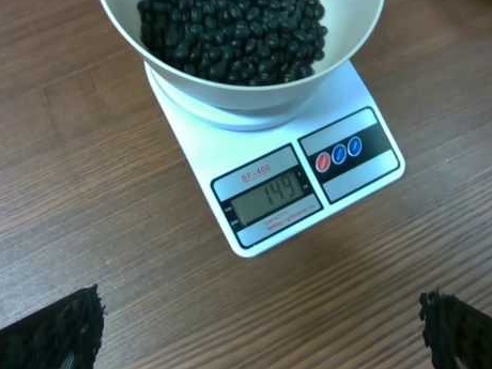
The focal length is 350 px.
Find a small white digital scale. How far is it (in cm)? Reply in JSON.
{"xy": [281, 174], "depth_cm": 25.7}
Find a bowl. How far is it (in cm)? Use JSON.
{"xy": [352, 10], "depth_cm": 23.3}
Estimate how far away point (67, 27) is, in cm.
28.5
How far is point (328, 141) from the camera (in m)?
0.265
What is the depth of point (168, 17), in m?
0.232
